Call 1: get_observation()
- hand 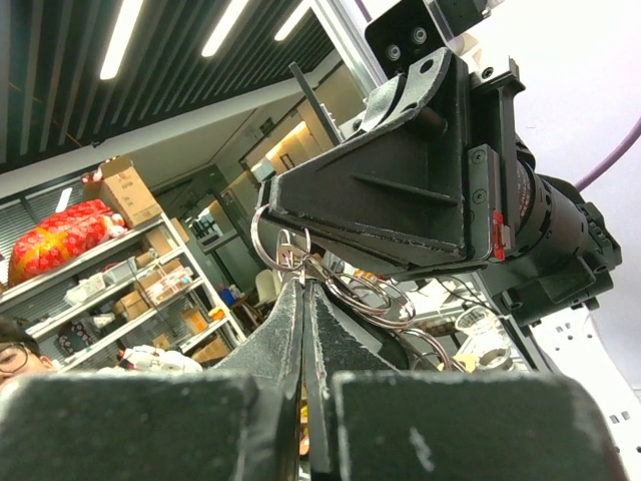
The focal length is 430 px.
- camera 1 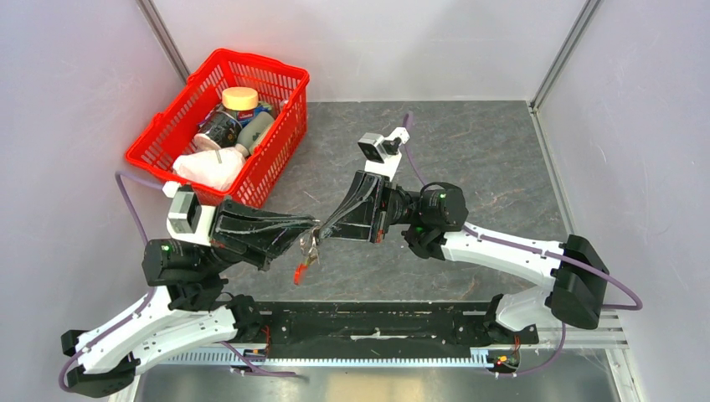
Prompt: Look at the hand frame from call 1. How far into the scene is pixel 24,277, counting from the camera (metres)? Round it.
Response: 3.1 m.

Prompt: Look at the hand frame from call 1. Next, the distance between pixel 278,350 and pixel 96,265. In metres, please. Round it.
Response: 3.9 m.

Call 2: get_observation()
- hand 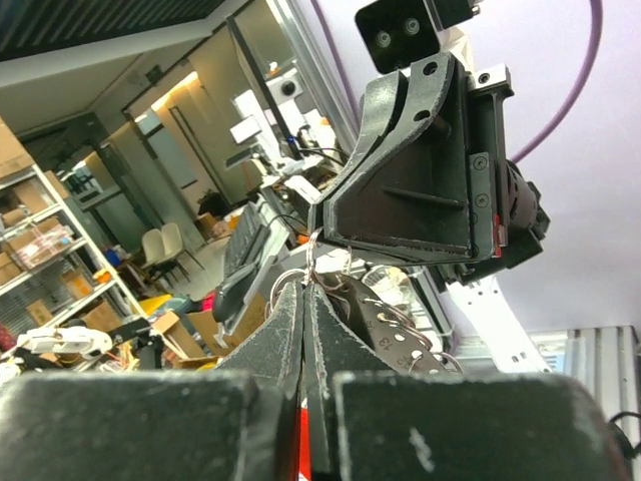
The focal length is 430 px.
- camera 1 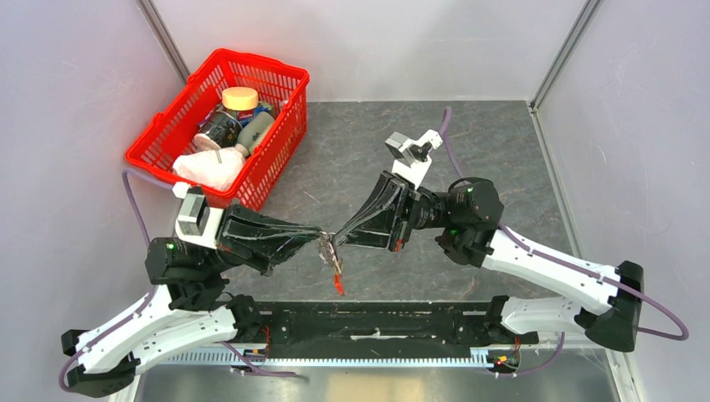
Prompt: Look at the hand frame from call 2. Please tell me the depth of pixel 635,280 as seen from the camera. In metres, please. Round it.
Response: 0.6 m.

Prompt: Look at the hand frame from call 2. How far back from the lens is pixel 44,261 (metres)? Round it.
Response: 3.1 m.

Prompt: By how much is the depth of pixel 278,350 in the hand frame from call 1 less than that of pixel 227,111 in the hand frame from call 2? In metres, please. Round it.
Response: 5.1 m.

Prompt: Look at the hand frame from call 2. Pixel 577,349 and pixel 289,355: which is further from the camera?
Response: Pixel 577,349.

